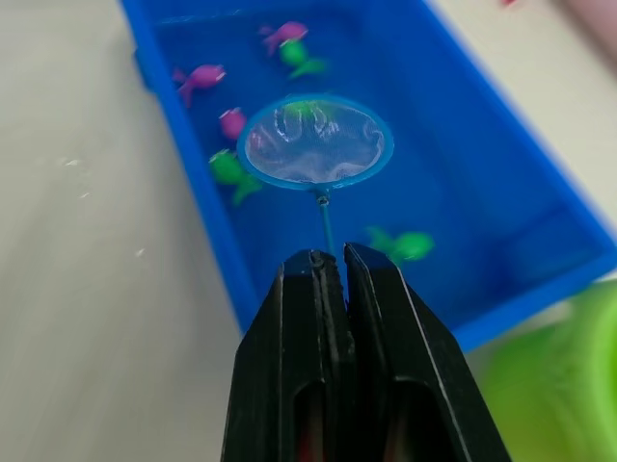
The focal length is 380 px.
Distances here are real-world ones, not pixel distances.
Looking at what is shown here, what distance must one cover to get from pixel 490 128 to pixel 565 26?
1.011ft

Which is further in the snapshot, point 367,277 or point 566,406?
point 566,406

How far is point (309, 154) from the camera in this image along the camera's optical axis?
19.0 cm

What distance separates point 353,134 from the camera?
198 millimetres

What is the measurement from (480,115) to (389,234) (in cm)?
9.9

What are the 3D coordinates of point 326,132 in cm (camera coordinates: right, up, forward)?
(0.9, 5.0, 19.7)

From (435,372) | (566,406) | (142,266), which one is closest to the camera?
(435,372)

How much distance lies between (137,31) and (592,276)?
0.277 m

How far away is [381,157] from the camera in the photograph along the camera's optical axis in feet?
0.625

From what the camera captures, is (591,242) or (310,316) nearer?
(310,316)

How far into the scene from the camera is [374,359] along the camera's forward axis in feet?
0.197

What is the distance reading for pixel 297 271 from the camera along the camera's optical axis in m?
0.076

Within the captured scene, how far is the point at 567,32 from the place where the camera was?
423mm

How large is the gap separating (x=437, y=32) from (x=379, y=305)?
0.826 feet

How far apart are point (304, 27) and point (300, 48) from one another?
0.83 inches

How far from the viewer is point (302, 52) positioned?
28.0 centimetres

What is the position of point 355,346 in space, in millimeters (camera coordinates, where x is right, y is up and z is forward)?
(8, -21, 68)

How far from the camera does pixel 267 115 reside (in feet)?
0.669

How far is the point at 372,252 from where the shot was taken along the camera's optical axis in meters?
0.083

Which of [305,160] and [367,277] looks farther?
[305,160]

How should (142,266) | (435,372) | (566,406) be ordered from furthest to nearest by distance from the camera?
(142,266)
(566,406)
(435,372)

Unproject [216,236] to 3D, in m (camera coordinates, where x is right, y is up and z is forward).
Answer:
(-0.042, -0.004, 0.174)
